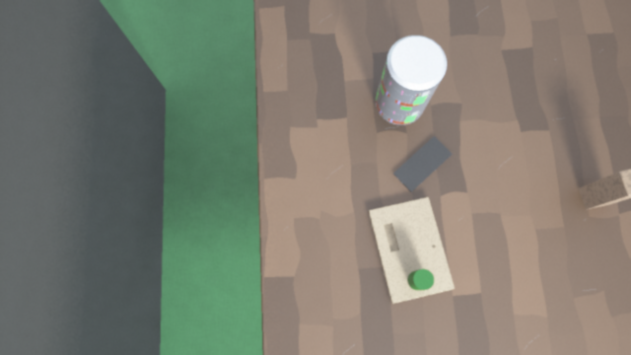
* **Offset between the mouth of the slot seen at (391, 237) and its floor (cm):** 0.6
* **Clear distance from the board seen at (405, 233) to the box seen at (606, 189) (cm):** 19.3
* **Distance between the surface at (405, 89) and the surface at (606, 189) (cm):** 26.7
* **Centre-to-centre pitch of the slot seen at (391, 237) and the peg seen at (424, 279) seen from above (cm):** 6.0
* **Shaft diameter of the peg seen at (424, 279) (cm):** 2.4
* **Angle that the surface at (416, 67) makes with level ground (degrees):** 0
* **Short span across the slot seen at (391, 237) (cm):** 1.1
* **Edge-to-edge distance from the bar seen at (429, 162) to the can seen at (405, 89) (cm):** 3.1
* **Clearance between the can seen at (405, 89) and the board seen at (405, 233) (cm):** 10.2
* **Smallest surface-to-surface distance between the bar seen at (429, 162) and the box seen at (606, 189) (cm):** 16.6
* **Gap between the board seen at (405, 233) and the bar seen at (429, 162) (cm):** 1.2
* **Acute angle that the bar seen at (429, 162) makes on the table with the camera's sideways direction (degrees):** 42
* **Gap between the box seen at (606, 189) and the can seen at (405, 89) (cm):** 22.1
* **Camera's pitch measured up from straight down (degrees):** 14
